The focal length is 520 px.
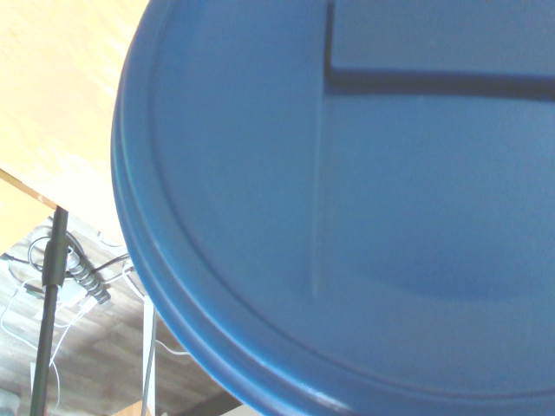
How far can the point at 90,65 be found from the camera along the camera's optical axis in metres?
0.352

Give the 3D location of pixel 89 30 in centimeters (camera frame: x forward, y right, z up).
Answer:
(33.5, -11.9, 10.9)

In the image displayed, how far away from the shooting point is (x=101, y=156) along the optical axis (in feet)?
1.339

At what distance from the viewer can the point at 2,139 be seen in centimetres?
38.0

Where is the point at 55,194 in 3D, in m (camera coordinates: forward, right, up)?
(0.429, -0.180, 0.007)

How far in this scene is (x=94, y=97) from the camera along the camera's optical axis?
0.370 metres

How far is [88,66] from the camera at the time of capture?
352 millimetres

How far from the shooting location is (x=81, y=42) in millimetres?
340

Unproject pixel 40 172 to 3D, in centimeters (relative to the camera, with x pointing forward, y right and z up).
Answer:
(40.8, -18.3, 2.4)

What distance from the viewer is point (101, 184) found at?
0.429m

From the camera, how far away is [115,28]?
1.109 ft

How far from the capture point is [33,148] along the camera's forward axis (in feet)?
1.283
